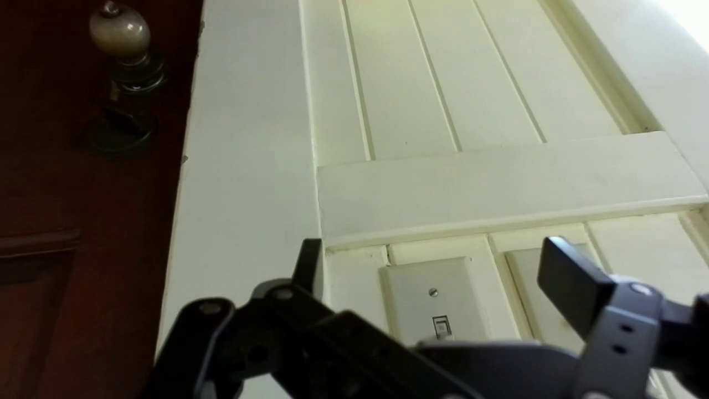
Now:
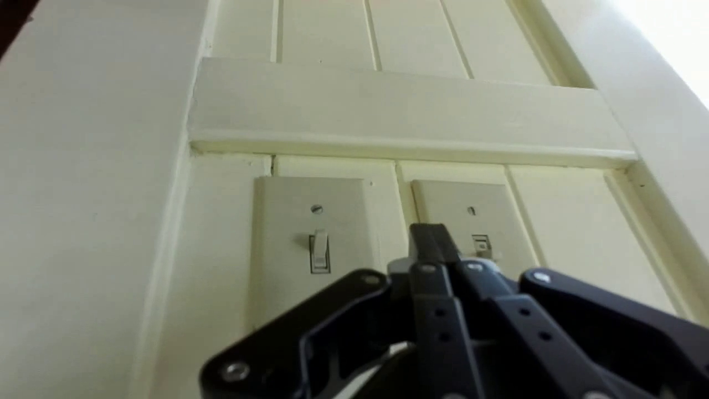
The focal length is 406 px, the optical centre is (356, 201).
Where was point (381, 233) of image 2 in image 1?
[488, 306]
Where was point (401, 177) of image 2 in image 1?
[495, 248]
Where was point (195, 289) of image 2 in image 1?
hidden
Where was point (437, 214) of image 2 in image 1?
[531, 281]
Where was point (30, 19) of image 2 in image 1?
[185, 158]
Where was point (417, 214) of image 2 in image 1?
[514, 283]
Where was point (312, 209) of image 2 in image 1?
[430, 293]
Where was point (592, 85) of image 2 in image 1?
[659, 125]
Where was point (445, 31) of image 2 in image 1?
[508, 89]
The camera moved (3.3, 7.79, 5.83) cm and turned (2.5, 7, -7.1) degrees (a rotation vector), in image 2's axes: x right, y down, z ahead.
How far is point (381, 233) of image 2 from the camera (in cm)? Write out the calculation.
In image 1: (488, 306)
Lens distortion: small
With the camera's turn undone = (488, 306) rotated by (-2.5, -7, 7.1) degrees = (422, 334)
Disparity in y = 334 - 233 = 101 px
Pixels from centre = 334 - 201 = 133 px
Depth = (focal length * move down - pixels from centre * move ahead) / disparity = (406 * 7.79 - 133 * 5.83) / 101 = (3162.74 - 775.39) / 101 = 2387.35 / 101 = 23.6 cm
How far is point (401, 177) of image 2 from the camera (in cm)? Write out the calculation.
In image 1: (495, 248)
Lens distortion: small
With the camera's turn undone = (495, 248) rotated by (-2.5, -7, 7.1) degrees = (435, 278)
Disparity in y = 278 - 177 = 101 px
Pixels from centre = 278 - 201 = 77 px
Depth = (focal length * move down - pixels from centre * move ahead) / disparity = (406 * 7.79 - 77 * 5.83) / 101 = (3162.74 - 448.91) / 101 = 2713.83 / 101 = 26.9 cm
